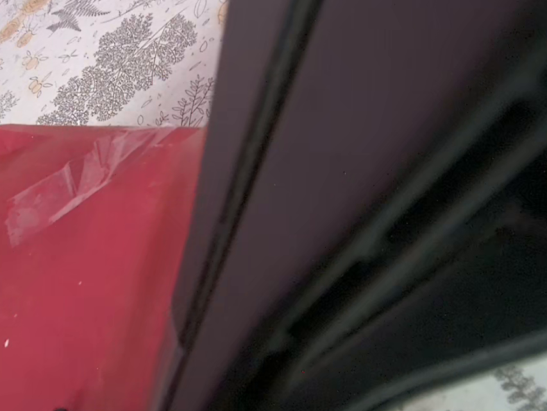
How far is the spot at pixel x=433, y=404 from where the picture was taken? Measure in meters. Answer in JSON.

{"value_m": 0.152}

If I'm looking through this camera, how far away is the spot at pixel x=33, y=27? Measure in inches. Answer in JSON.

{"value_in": 13.8}

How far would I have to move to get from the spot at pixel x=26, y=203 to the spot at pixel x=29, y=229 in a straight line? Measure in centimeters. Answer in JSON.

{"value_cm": 1.0}

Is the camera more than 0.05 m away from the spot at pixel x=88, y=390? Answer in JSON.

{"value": true}

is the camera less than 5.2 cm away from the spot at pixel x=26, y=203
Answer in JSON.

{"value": false}

